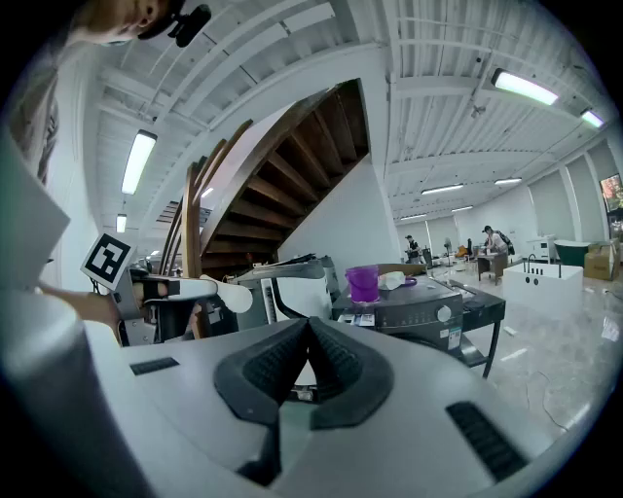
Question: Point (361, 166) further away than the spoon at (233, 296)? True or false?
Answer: True

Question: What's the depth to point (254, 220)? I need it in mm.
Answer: That's 1627 mm.

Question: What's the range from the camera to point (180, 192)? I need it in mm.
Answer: Depth: 1531 mm.

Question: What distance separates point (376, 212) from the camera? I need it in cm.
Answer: 193.9 cm, roughly.

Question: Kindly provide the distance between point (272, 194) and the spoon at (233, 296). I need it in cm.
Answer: I get 142.6 cm.

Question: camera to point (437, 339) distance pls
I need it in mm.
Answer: Depth: 452 mm.

